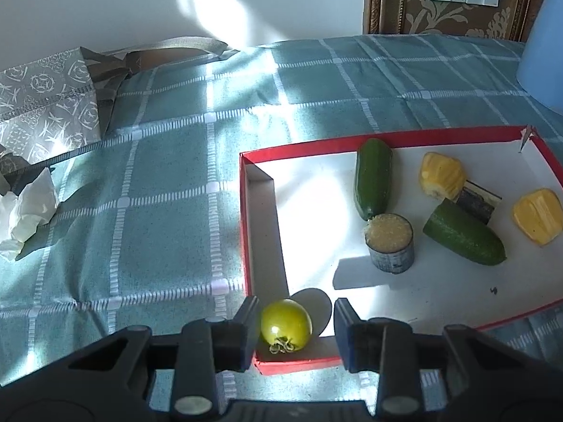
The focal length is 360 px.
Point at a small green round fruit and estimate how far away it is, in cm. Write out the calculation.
Pixel: (286, 323)
Edges: (283, 299), (288, 351)
Span in pixels = √((288 − 283)² + (351 − 299)²) = 52 px
Physical span ≈ 3.3 cm
Depth = focal length × physical span / span in pixels = 360 × 3.3 / 52 = 22.8 cm
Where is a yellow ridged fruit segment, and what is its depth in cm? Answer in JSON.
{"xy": [536, 213], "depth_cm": 26.0}
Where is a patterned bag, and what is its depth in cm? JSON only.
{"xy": [51, 106], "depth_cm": 33.6}
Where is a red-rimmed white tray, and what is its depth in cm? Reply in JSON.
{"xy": [302, 226], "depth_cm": 29.2}
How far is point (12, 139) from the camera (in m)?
0.325
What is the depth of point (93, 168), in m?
0.350
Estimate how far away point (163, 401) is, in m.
0.202
